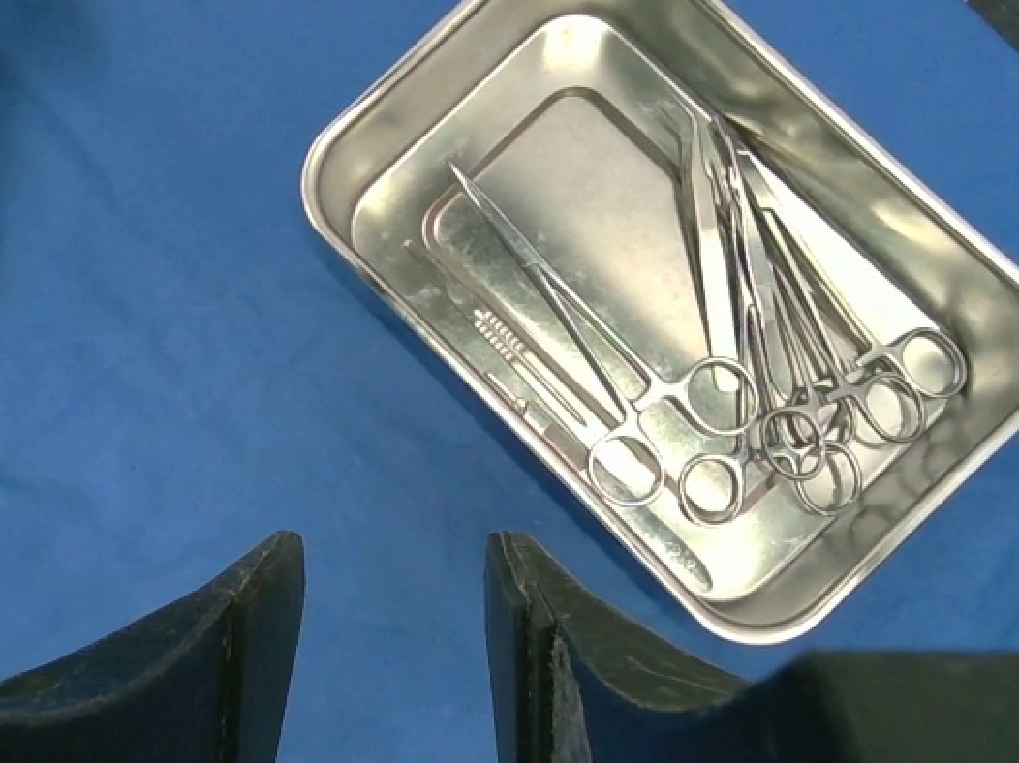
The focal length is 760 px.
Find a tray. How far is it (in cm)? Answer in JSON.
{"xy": [537, 88], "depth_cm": 31.1}
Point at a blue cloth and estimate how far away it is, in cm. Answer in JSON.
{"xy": [146, 382], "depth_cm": 31.3}
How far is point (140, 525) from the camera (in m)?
0.309
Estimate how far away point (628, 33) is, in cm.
31.1
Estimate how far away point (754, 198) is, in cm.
29.8
